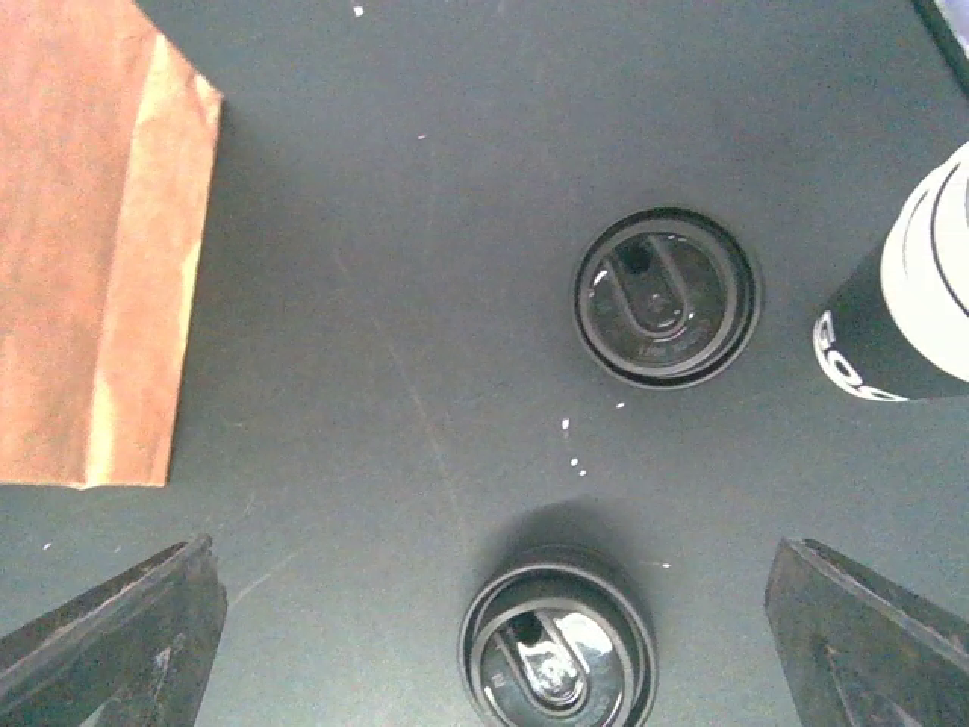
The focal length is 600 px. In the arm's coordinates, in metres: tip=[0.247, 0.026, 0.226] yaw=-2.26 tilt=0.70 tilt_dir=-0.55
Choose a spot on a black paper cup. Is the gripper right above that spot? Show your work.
Black paper cup: at (904, 293)
Where the gripper would land: (545, 529)
Error right in the picture ≈ 0.131 m
Error up in the picture ≈ 0.082 m
Picture right, in the arm's axes = (cos(yaw), sin(yaw)) = (cos(-2.26), sin(-2.26)) = (-0.636, -0.772)
Picture up, in the arm's axes = (-sin(yaw), cos(yaw)) = (0.772, -0.636)
Move = error right · picture right + error up · picture up = 0.131 · (-0.636, -0.772) + 0.082 · (0.772, -0.636) = (-0.020, -0.153) m
Target = tip + move = (0.247, 0.026) + (-0.020, -0.153) = (0.227, -0.127) m
Length of the move = √((-0.020)² + (-0.153)²) = 0.154 m
Lined up (within 0.02 m)? 0.154 ≥ 0.02, so no
